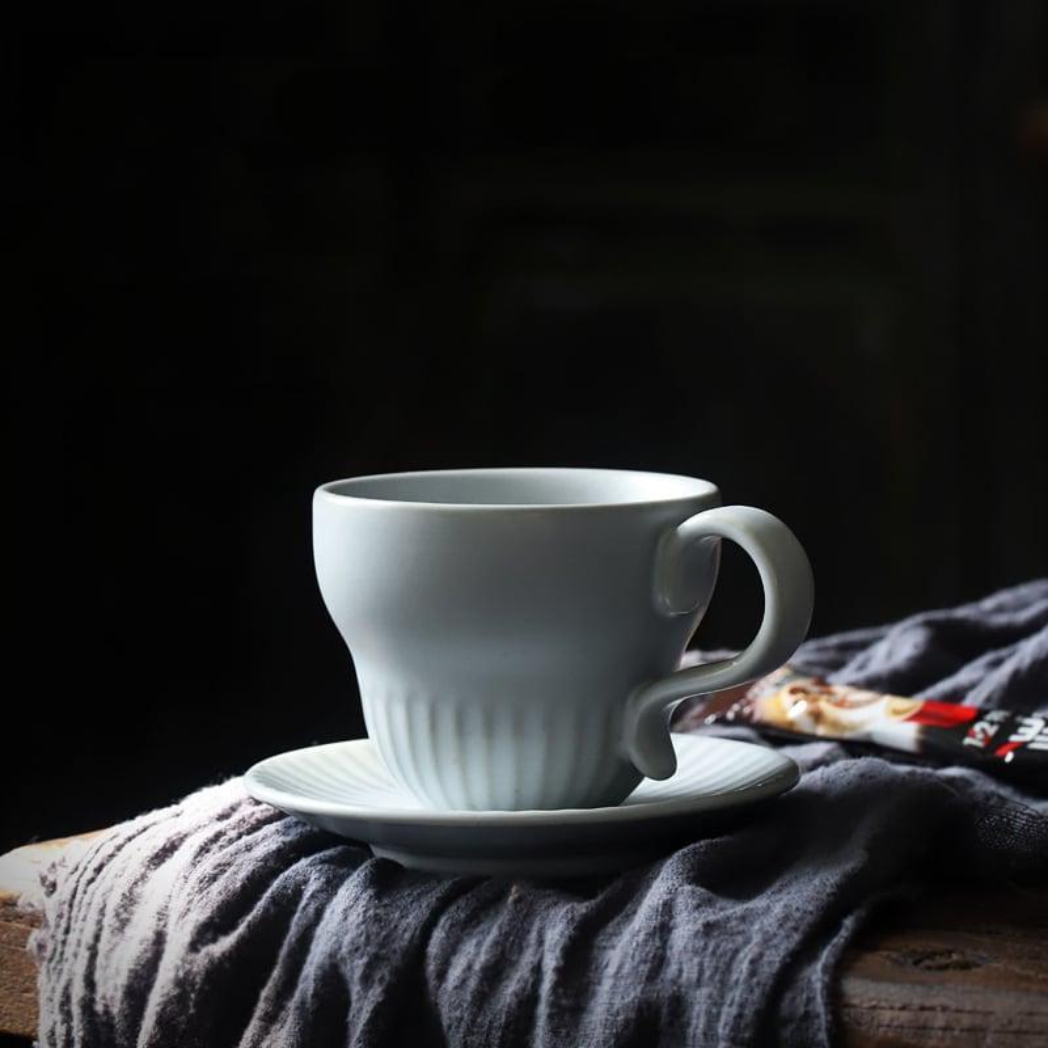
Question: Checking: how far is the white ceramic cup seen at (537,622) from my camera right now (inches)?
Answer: About 25.8 in.

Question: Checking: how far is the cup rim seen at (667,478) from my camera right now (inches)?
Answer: About 28.3 in.

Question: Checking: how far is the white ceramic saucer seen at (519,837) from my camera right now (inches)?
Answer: About 25.5 in.

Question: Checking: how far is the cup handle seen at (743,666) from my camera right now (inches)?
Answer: About 26.3 in.

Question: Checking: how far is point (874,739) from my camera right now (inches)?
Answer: About 31.2 in.

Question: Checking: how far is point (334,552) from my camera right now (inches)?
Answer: About 26.8 in.

